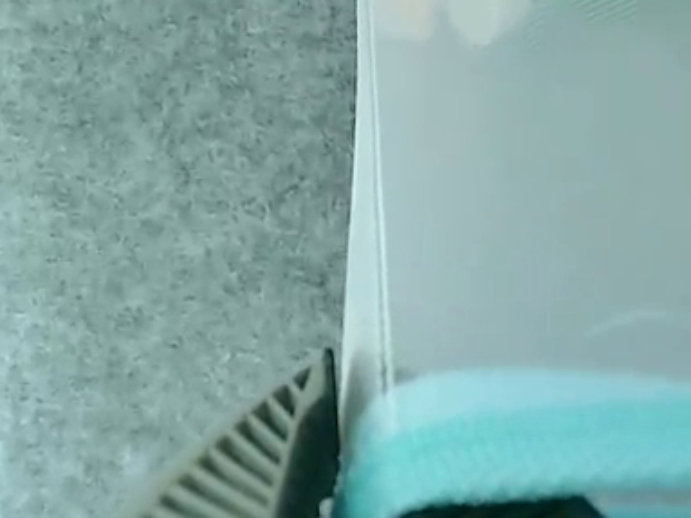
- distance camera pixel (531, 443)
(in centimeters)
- Maybe 9.7 centimeters.
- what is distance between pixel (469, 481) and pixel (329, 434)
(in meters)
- Somewhere around 0.031 meters.
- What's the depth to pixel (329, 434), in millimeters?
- About 121 millimeters.
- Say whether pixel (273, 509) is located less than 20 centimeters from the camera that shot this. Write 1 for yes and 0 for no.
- 1
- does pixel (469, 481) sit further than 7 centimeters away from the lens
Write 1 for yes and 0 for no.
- 1
